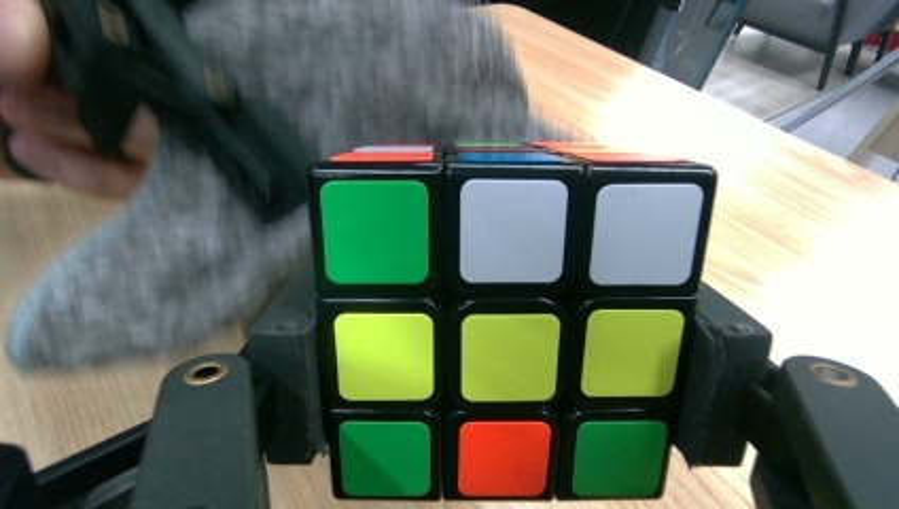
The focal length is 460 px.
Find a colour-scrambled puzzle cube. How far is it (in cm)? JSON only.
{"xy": [509, 253], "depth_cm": 7.1}
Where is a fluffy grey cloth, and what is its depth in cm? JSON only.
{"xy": [160, 302], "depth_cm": 11.3}
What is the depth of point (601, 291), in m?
0.073
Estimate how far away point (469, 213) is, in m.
0.069
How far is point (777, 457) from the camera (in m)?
0.064
